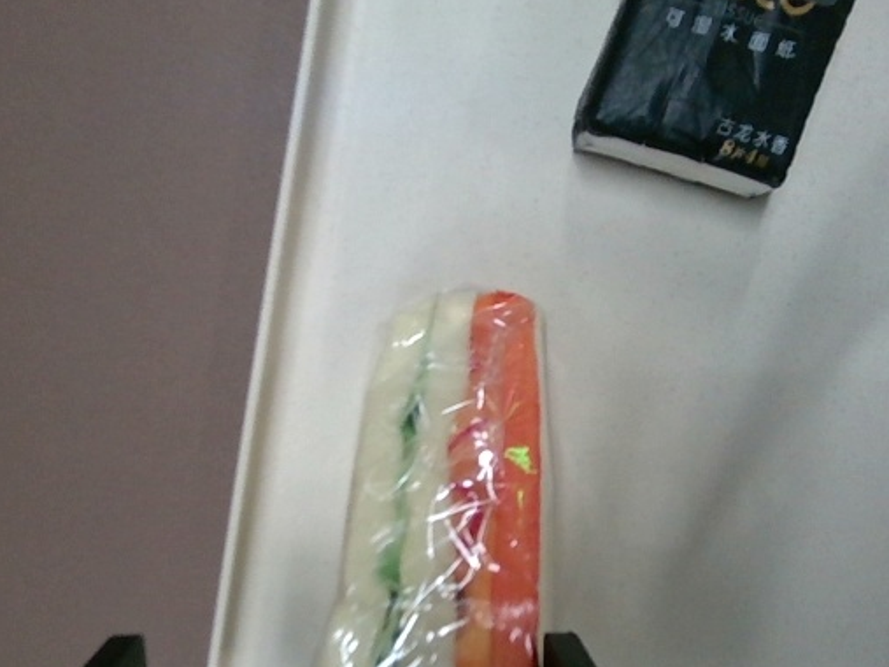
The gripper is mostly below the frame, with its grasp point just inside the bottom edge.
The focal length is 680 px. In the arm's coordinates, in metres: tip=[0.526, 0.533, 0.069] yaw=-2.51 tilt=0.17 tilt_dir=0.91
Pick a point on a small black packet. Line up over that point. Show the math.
Small black packet: at (719, 72)
Where the gripper would land: (351, 640)
Gap right in the picture ~ 0.085 m
Gap up in the picture ~ 0.128 m
Picture right, in the arm's axes = (cos(yaw), sin(yaw)) = (cos(-2.51), sin(-2.51)) = (-0.807, -0.590)
Picture up, in the arm's axes = (-sin(yaw), cos(yaw)) = (0.590, -0.807)
Move = gap right * picture right + gap up * picture up = 0.085 * (-0.807, -0.590) + 0.128 * (0.590, -0.807) = (0.007, -0.153) m
Target = tip + move = (0.526, 0.533) + (0.007, -0.153) = (0.533, 0.380) m
Distance to move = sqrt(0.007**2 + (-0.153)**2) = 0.153 m
Lined up before the move (within 0.02 m)? 0.153 >= 0.02, so no
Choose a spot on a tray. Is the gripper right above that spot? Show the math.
Tray: at (667, 427)
Where the gripper would land: (351, 640)
Gap right in the picture ~ 0.082 m
Gap up in the picture ~ 0.036 m
Picture right, in the arm's axes = (cos(yaw), sin(yaw)) = (cos(-2.51), sin(-2.51)) = (-0.807, -0.590)
Picture up, in the arm's axes = (-sin(yaw), cos(yaw)) = (0.590, -0.807)
Move = gap right * picture right + gap up * picture up = 0.082 * (-0.807, -0.590) + 0.036 * (0.590, -0.807) = (-0.045, -0.077) m
Target = tip + move = (0.526, 0.533) + (-0.045, -0.077) = (0.481, 0.456) m
Distance to move = sqrt((-0.045)**2 + (-0.077)**2) = 0.089 m
Lined up (within 0.02 m)? 0.089 >= 0.02, so no
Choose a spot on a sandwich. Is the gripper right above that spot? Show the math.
Sandwich: at (446, 566)
Where the gripper would land: (351, 640)
Gap right in the picture ~ 0.022 m
Gap up in the picture ~ 0.018 m
Picture right, in the arm's axes = (cos(yaw), sin(yaw)) = (cos(-2.51), sin(-2.51)) = (-0.807, -0.590)
Picture up, in the arm's axes = (-sin(yaw), cos(yaw)) = (0.590, -0.807)
Move = gap right * picture right + gap up * picture up = 0.022 * (-0.807, -0.590) + 0.018 * (0.590, -0.807) = (-0.007, -0.028) m
Target = tip + move = (0.526, 0.533) + (-0.007, -0.028) = (0.519, 0.505) m
Distance to move = sqrt((-0.007)**2 + (-0.028)**2) = 0.029 m
Lined up (within 0.02 m)? 0.029 >= 0.02, so no
